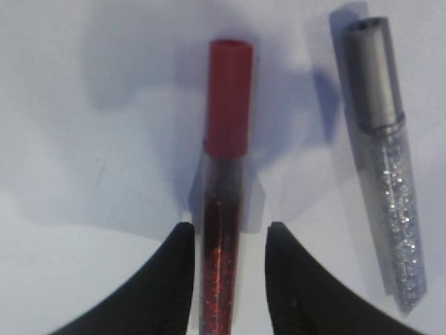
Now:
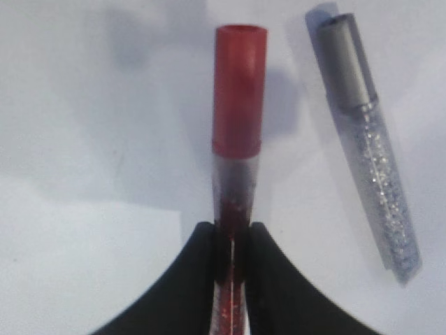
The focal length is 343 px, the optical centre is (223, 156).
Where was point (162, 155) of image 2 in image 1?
[151, 165]
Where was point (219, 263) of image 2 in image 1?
moved
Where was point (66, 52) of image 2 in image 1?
[40, 40]
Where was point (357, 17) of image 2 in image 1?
[391, 22]
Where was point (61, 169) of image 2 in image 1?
[32, 175]
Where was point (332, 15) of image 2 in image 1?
[360, 18]
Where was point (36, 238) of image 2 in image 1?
[3, 248]
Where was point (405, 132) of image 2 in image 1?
[428, 155]
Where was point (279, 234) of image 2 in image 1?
hidden
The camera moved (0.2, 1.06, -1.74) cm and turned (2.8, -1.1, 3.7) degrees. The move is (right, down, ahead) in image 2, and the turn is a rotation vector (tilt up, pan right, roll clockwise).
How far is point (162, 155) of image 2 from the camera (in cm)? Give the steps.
Match in image 1: (151, 165)
Lens distortion: small
Corrected for the turn = (151, 165) rotated by (-2.8, 1.1, -3.7) degrees = (159, 186)
Shift in y = 186 − 155 = 31 px
Pixels from centre = 186 − 156 = 30 px
Depth = (focal length × move down − pixels from centre × move ahead) ÷ shift = (343 × 1.06 − 30 × (-1.74)) ÷ 31 = (363.58 − (-52.2)) ÷ 31 = 415.78 ÷ 31 = 13.4 cm
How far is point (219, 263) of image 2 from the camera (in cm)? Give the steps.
Match in image 1: it moved, so can't triangulate
Depth by eye ≈ 10.9 cm
